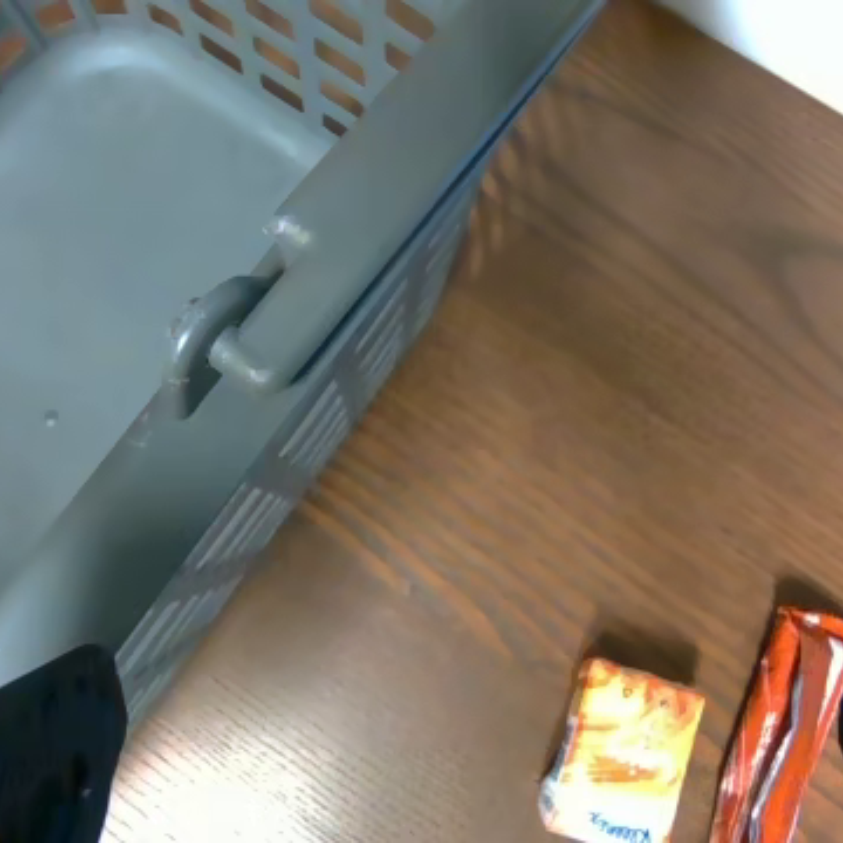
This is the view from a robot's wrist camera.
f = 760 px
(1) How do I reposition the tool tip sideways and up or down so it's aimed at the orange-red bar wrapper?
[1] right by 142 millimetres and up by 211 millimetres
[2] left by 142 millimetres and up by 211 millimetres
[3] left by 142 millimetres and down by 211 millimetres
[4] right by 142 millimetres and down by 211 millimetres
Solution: [4] right by 142 millimetres and down by 211 millimetres
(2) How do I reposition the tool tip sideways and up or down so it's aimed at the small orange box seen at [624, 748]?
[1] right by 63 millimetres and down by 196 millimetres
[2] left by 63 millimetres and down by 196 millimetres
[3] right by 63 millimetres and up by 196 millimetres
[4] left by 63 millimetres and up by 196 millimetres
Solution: [1] right by 63 millimetres and down by 196 millimetres
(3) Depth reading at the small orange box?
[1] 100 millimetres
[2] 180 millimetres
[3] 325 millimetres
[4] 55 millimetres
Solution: [3] 325 millimetres
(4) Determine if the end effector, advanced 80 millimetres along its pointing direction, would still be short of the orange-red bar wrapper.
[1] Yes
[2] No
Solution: [1] Yes
